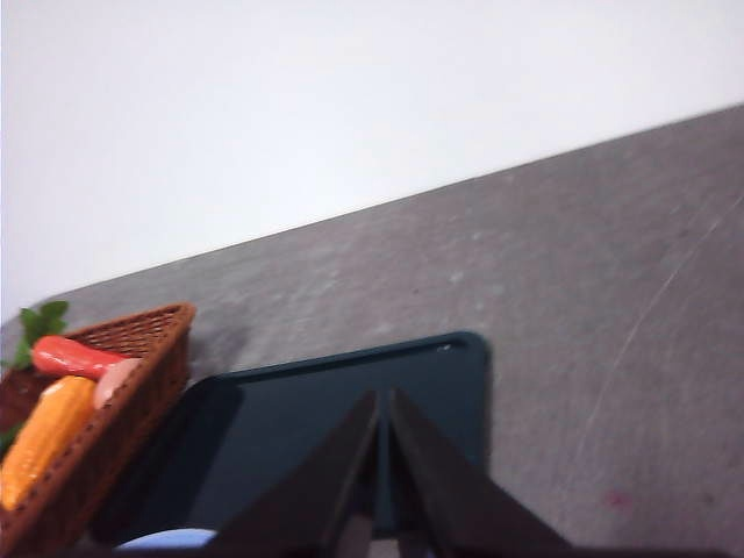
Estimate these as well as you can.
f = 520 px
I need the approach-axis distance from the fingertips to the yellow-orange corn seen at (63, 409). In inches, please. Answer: 9.7 inches
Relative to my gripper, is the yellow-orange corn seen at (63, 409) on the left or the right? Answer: left
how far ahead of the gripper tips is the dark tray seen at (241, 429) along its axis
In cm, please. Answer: 22.7 centimetres
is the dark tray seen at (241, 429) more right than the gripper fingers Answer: no
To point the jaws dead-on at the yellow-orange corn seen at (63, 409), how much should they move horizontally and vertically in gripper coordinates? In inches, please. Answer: left: 9.9 inches / down: 6.9 inches
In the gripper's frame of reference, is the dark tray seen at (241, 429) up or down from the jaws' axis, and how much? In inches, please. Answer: down: 7.1 inches
